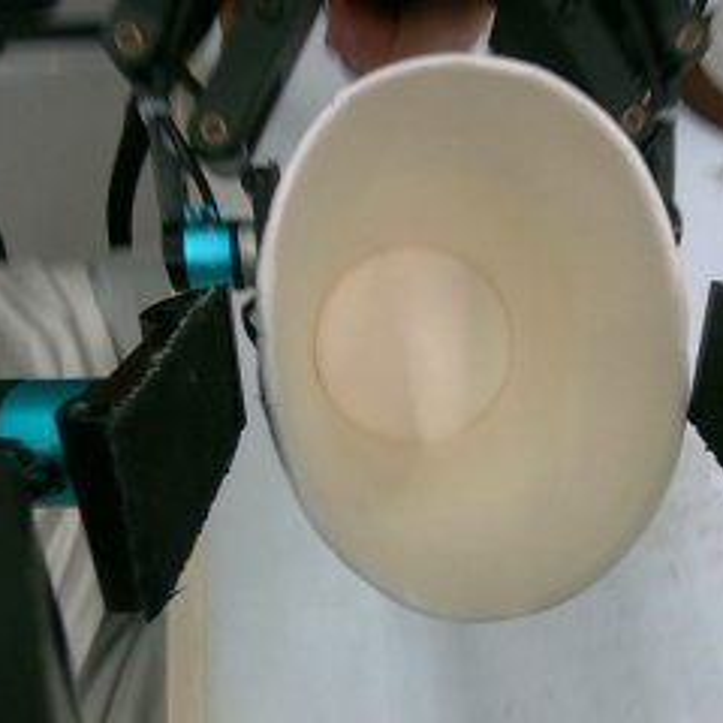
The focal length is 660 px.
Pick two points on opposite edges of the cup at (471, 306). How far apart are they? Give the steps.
True size ≈ 9.1 cm
Edge pixels: (471, 55), (471, 619)
Apparent size = 619 − 55 = 564 px
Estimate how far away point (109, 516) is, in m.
0.07
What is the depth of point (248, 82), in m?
0.12
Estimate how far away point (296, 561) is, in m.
0.23
